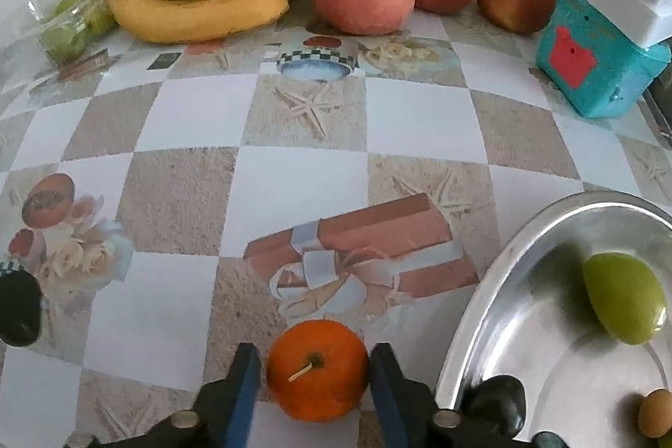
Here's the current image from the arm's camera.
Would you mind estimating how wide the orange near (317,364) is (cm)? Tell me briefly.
Side to side, the width of the orange near (317,364) is about 3.4 centimeters.
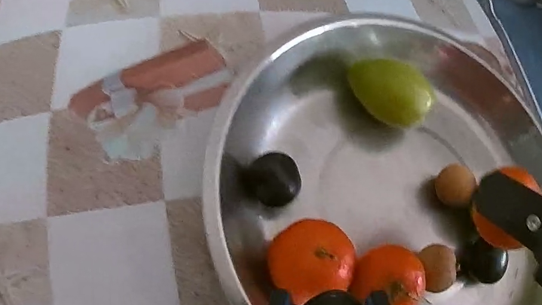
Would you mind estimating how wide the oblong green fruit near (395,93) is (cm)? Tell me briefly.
Side to side, the width of the oblong green fruit near (395,93) is about 4.7 centimeters.
